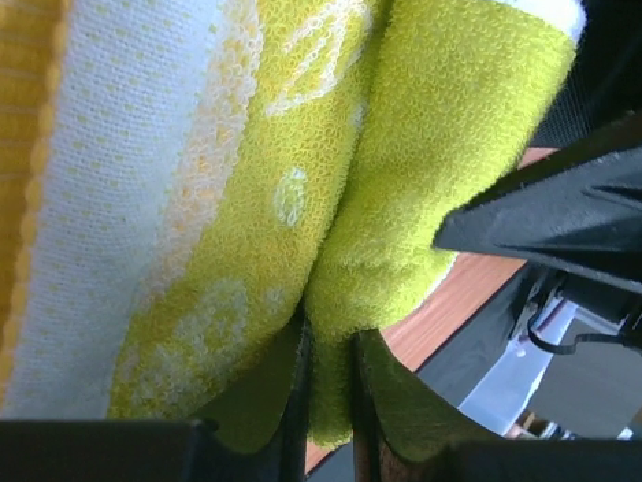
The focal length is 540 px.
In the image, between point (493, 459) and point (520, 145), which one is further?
point (520, 145)

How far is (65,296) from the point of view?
8.5cm

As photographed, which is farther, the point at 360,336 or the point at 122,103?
the point at 360,336

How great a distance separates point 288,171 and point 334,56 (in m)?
0.025

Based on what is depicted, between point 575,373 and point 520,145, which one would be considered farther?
point 575,373

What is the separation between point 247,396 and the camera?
3.41 inches

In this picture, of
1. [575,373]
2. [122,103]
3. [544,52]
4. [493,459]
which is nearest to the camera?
[493,459]

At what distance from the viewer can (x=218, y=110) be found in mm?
92

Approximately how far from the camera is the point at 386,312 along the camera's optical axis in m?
0.128

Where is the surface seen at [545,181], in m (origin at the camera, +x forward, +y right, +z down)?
(0.115, 0.049, -0.013)

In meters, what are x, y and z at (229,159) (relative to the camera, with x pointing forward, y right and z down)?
(0.097, -0.017, -0.015)

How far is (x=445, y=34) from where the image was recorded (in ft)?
0.359

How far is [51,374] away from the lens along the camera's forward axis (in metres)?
0.088

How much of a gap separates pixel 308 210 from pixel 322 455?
0.572ft

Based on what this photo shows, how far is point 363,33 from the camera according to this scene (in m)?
0.113

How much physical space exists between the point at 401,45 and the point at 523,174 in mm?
40

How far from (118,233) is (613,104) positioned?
0.154 metres

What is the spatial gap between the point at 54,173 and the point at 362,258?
2.70 inches

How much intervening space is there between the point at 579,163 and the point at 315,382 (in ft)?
0.262

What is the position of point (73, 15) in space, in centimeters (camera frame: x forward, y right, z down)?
(7.1, -3.3, -3.0)

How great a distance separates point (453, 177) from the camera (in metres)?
0.118

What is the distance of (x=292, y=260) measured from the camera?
121mm

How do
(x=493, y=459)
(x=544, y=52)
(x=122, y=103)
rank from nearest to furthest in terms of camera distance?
(x=493, y=459)
(x=122, y=103)
(x=544, y=52)
